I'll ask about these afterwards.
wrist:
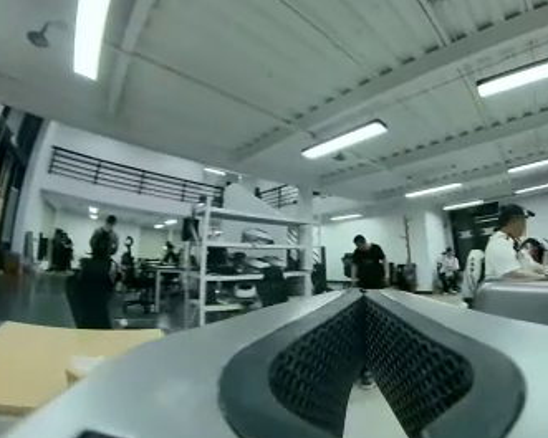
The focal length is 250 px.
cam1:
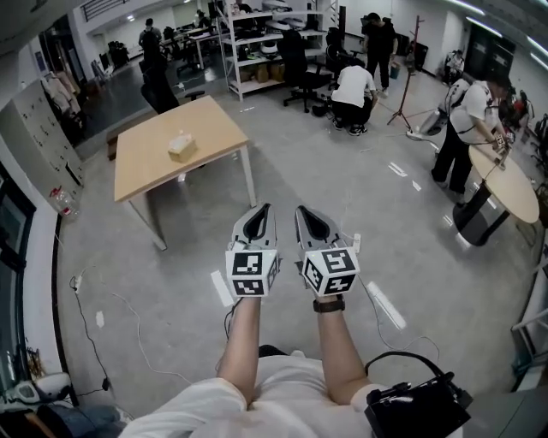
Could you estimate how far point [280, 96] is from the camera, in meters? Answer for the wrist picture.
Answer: approximately 2.44m
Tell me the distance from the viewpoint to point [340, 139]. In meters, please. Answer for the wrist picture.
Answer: approximately 2.54m
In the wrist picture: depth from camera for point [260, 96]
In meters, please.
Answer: approximately 2.48m
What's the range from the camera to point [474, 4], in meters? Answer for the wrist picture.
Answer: approximately 0.93m
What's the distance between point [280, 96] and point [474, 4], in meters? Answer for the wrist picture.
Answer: approximately 1.96m
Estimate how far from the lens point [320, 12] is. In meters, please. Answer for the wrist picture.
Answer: approximately 1.36m
